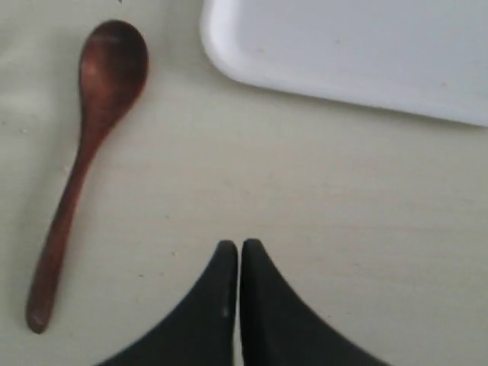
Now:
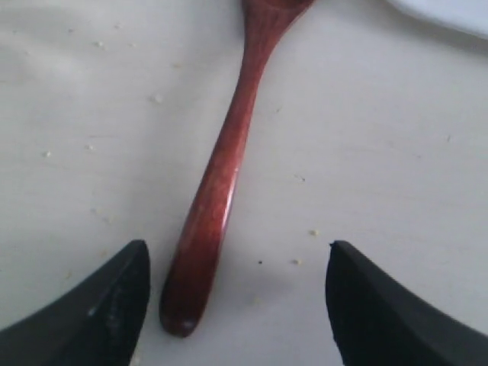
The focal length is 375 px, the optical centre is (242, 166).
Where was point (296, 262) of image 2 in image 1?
[163, 275]
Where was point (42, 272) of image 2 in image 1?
[18, 290]
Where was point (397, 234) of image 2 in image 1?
hidden
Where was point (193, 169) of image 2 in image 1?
[97, 219]
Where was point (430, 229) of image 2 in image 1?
hidden
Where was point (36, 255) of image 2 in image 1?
[13, 281]
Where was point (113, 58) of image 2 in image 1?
[39, 144]
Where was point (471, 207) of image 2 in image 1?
[282, 229]
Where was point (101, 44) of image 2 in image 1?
[30, 135]
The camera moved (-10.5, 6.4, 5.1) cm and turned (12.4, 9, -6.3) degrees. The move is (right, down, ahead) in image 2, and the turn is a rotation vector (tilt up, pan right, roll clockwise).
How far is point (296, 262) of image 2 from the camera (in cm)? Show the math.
Match in image 1: (163, 275)
Lens distortion: small
Without the rotation = (163, 275) rotated by (-12.4, -9, 6.3) degrees = (69, 365)
Shift in x = 69 - 296 = -227 px
Pixels from centre = 69 - 242 = -173 px
Depth = (focal length * move right - pixels from centre * move ahead) / shift = (375 * (-10.5) - (-173) * 5.1) / (-227) = (-3937.5 - (-882.3)) / (-227) = -3055.2 / (-227) = 13.5 cm
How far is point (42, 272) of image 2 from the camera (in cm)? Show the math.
Match in image 1: (18, 290)
Lens distortion: small
Without the rotation = (18, 290) rotated by (-12.4, -9, 6.3) degrees = (-123, 376)
Shift in x = -123 - 42 = -165 px
Pixels from centre = -123 - 242 = -365 px
Depth = (focal length * move right - pixels from centre * move ahead) / shift = (375 * (-10.5) - (-365) * 5.1) / (-165) = (-3937.5 - (-1861.5)) / (-165) = -2076 / (-165) = 12.6 cm
